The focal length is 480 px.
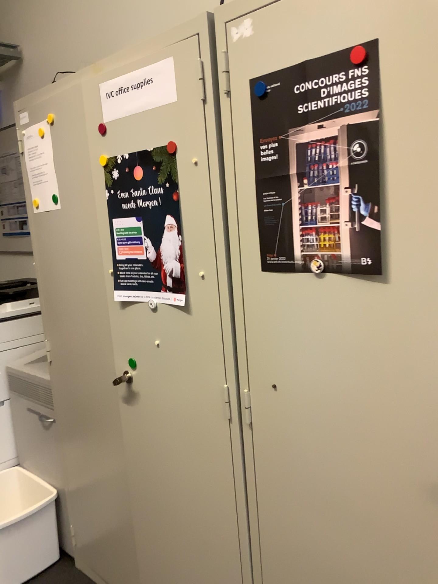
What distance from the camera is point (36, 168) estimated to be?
68.9 inches

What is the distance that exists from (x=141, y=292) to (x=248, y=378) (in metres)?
0.42

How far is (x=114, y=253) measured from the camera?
1452 millimetres

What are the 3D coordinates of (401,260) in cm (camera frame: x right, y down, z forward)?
(34, -5, 89)

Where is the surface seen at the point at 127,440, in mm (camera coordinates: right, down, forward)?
(-297, 509, 1596)

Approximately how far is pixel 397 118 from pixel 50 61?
219cm

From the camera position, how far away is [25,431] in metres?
2.23

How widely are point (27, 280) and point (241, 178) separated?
6.35 ft

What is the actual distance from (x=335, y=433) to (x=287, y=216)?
18.9 inches

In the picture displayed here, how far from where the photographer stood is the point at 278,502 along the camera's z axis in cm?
120

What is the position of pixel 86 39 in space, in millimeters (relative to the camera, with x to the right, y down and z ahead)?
(-615, -1156, 2271)

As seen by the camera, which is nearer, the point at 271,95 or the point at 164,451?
the point at 271,95

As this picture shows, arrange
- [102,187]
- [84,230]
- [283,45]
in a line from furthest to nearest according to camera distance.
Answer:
1. [84,230]
2. [102,187]
3. [283,45]

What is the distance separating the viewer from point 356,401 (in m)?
1.00

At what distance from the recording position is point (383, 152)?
877 mm

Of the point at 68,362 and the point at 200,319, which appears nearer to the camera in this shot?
the point at 200,319

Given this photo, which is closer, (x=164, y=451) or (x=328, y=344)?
(x=328, y=344)

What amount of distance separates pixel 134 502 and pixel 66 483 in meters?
0.53

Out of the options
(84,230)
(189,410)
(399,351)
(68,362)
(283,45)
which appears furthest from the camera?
(68,362)

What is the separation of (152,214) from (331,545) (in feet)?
3.04

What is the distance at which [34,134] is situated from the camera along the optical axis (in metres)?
1.72

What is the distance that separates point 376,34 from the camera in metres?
0.85

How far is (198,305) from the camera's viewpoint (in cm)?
128
